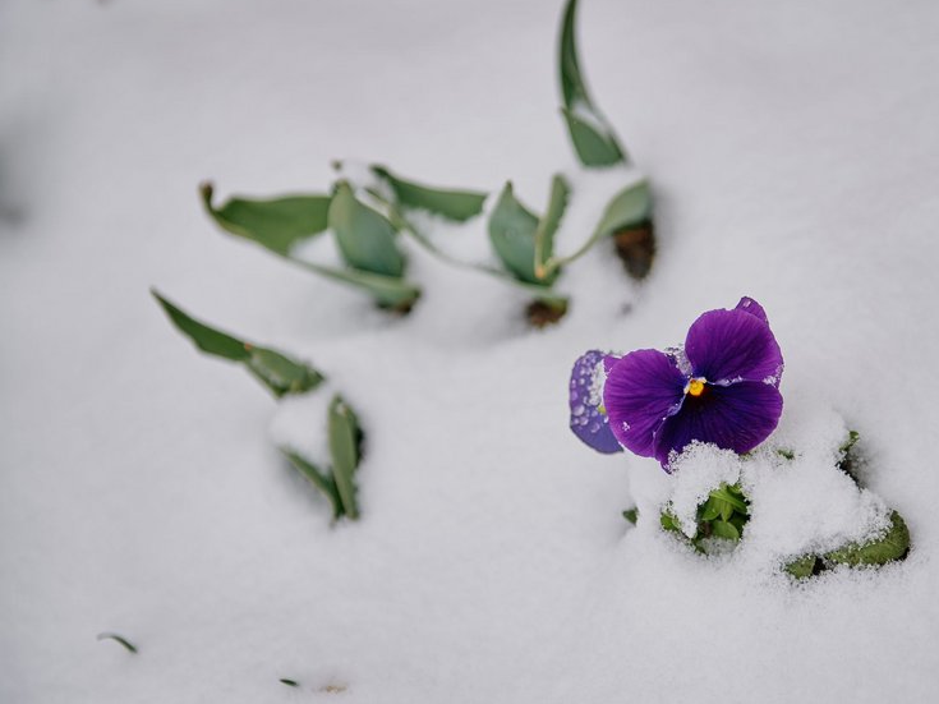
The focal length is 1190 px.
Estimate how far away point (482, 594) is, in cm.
39.7
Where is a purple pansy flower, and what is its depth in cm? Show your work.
Pixel: (693, 389)
Endpoints: (575, 429), (779, 358)
Size in pixels = √((779 − 575)² + (429 − 358)²) = 216 px
Actual size ≈ 5.9 cm
Distance from the camera = focal length × actual size ÷ size in pixels = 1190 × 5.9 ÷ 216 = 32.5 cm
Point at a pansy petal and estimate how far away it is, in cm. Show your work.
Pixel: (722, 419)
Endpoints: (656, 441), (781, 400)
Size in pixels = √((781 − 656)² + (441 − 400)²) = 132 px
Actual size ≈ 3.6 cm
Distance from the camera = focal length × actual size ÷ size in pixels = 1190 × 3.6 ÷ 132 = 32.5 cm
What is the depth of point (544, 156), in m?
0.48
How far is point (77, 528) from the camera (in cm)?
44.5
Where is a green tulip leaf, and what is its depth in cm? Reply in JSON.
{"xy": [579, 99], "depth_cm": 42.4}
